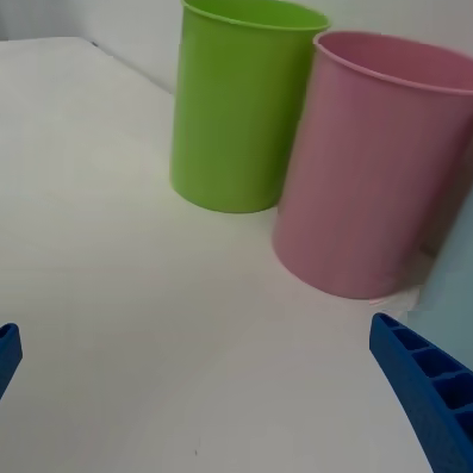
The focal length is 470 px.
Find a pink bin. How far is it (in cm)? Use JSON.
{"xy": [377, 160], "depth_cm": 38.3}
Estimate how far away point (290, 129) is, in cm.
52.3
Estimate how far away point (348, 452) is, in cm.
33.2
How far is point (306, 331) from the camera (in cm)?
42.2
